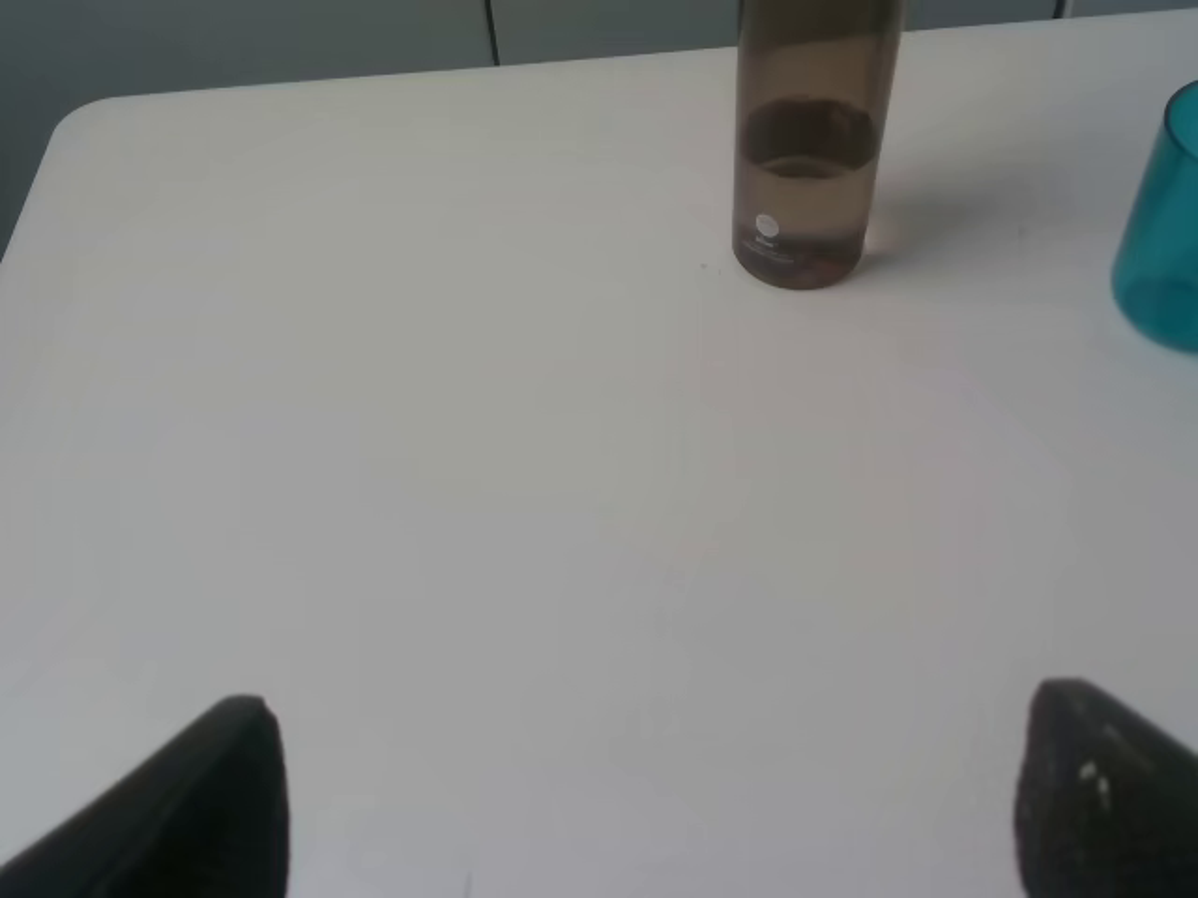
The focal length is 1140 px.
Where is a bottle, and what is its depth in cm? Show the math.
Location: (817, 57)
Opposite edges: (737, 140), (879, 146)
Span in pixels = sqrt((879 - 737)^2 + (146 - 140)^2) = 142 px
Physical span: about 5.6 cm
Depth = focal length * physical span / span in pixels = 1140 * 5.6 / 142 = 45.0 cm
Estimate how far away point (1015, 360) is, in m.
0.472
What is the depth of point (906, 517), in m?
0.424
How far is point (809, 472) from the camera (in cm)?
44.0
